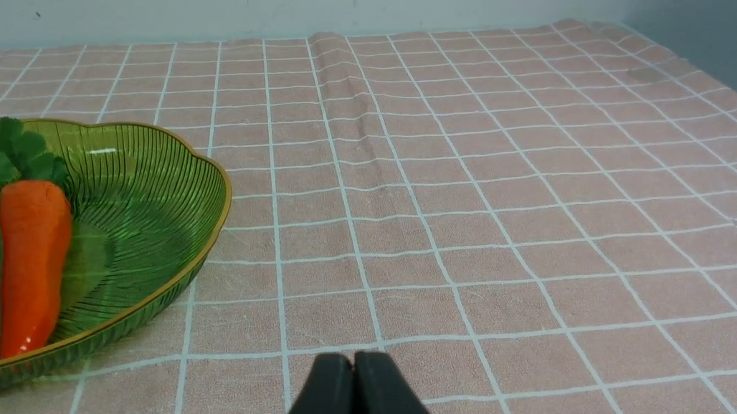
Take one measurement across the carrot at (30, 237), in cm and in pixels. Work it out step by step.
True span ≈ 3.7 cm
Edge pixels: (2, 238), (71, 236)
Apparent span = √((71 − 2)² + (238 − 236)²) = 69 px
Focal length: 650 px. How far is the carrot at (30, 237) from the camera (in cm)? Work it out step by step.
Depth = focal length × true span / apparent span = 650 × 3.7 / 69 = 34.9 cm
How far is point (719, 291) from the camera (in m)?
0.359
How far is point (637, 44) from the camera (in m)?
0.707
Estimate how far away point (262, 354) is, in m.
0.319
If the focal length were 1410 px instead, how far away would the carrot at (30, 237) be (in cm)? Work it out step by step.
Depth = focal length × true span / apparent span = 1410 × 3.7 / 69 = 75.6 cm
